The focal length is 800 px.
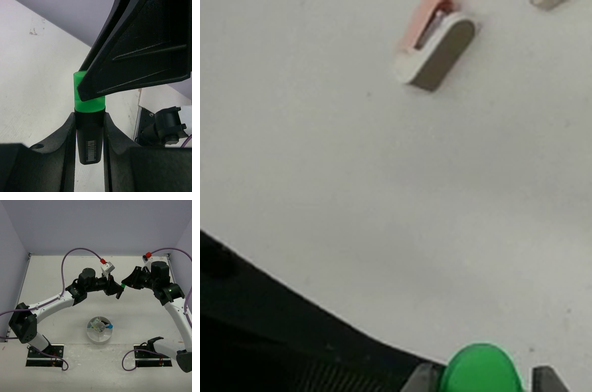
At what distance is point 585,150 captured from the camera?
47.7 cm

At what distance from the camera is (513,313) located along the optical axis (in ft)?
1.62

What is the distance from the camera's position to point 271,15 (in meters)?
0.72

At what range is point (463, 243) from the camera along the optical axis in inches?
20.95

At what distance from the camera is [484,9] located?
551 millimetres

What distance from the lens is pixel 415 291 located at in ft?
1.82

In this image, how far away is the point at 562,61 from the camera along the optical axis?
0.50 m

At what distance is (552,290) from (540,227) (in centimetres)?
4.0

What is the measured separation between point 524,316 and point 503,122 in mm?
128

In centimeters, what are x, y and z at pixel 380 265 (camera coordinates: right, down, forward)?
(-1.0, 5.1, 58.4)

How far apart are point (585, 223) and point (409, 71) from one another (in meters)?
0.17

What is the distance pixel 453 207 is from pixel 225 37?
1.080 ft

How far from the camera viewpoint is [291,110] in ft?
2.23

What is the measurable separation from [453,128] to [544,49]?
8.4 centimetres

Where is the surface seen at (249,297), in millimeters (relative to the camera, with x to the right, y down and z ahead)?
(-31, 22, 173)

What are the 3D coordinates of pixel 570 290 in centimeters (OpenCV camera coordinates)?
(10.6, 5.7, 46.9)

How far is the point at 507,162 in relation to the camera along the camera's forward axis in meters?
0.52
